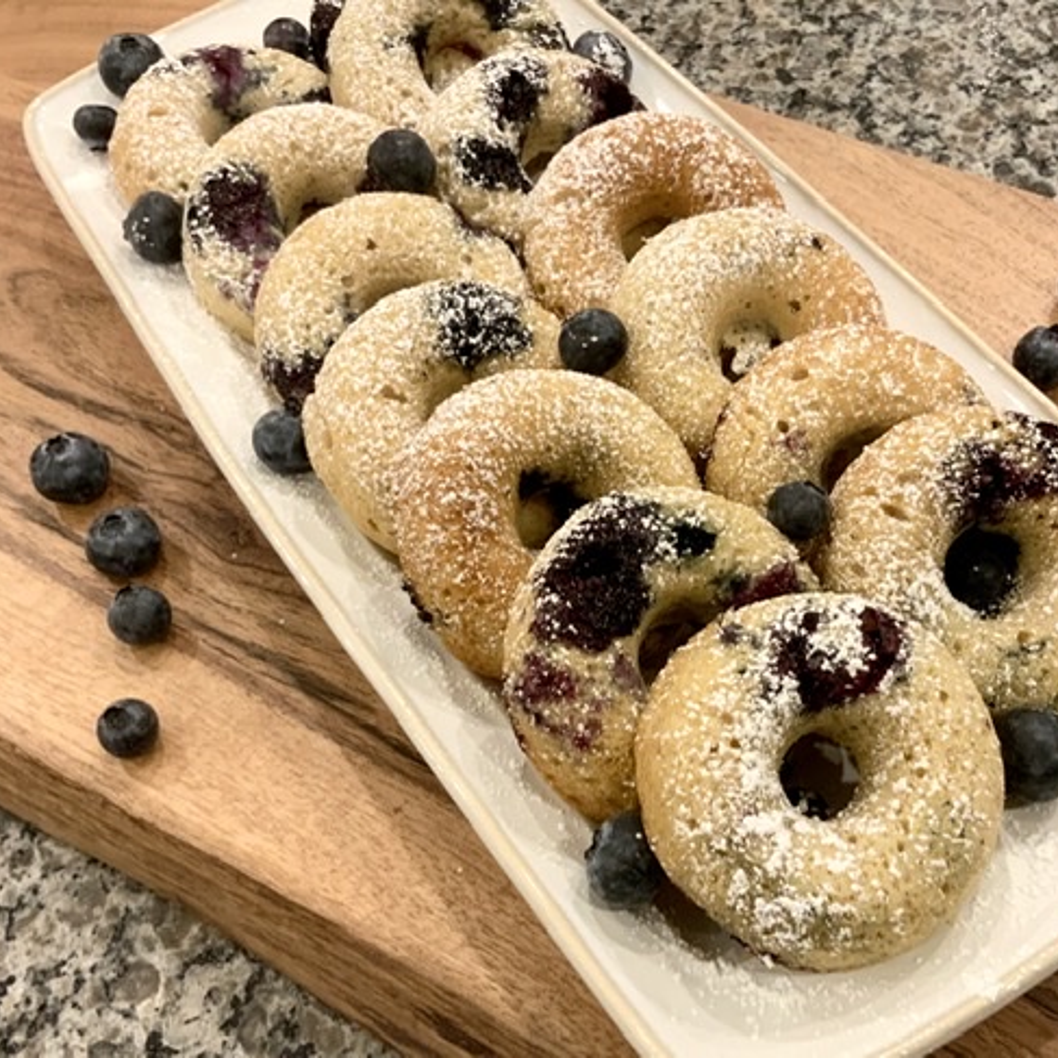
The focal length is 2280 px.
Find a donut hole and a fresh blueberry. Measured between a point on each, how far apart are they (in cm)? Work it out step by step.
Donut hole: at (820, 776), depth: about 46.2 cm
Fresh blueberry: at (622, 863), depth: about 43.4 cm
Gap across the image: about 4.2 cm
Depth gap = 46.2 - 43.4 = 2.8 cm
Distance = sqrt(gap across the image^2 + depth gap^2) = sqrt(4.2^2 + 2.8^2) = 5.0 cm
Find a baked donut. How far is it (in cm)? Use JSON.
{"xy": [754, 811], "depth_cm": 42.3}
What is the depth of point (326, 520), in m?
0.510
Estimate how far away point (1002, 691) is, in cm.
46.0
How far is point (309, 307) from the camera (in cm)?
51.5
